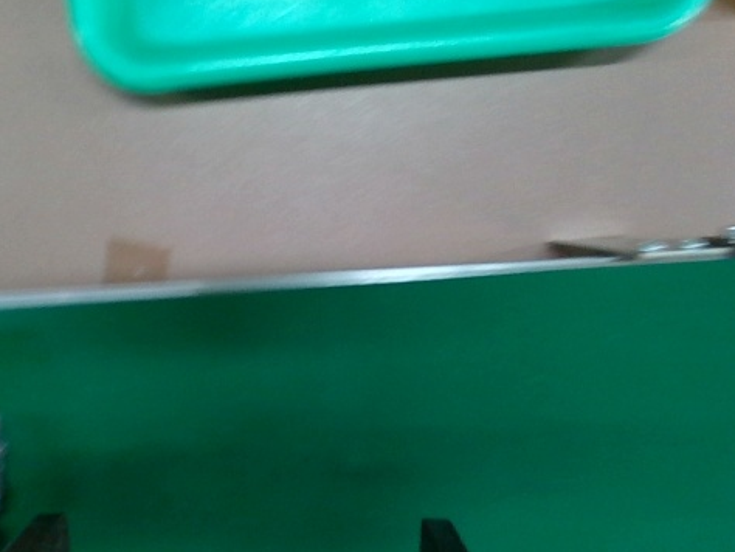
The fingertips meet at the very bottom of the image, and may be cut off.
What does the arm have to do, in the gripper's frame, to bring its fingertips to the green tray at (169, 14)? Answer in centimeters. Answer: 3.9 cm to the left, 17.7 cm up, 11.2 cm forward
